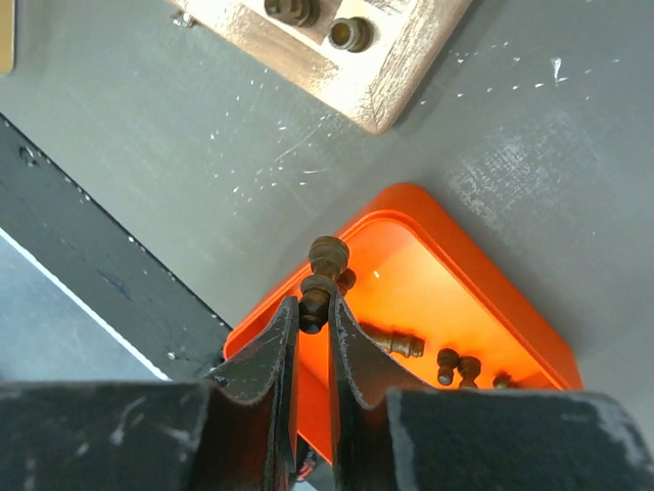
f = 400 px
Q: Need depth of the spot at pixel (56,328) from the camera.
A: approximately 0.454 m
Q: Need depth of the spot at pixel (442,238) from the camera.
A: approximately 0.226 m
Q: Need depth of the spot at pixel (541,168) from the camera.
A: approximately 0.230 m
